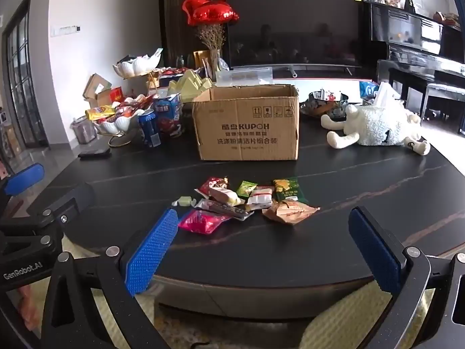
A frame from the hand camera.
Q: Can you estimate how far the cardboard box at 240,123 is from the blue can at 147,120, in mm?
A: around 297 millimeters
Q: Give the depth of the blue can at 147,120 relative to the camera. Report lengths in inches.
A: around 20.6 inches
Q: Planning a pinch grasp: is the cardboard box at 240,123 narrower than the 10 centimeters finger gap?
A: no
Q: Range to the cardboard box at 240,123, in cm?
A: around 44.1 centimeters
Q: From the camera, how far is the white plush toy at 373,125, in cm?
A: around 49.4 centimeters
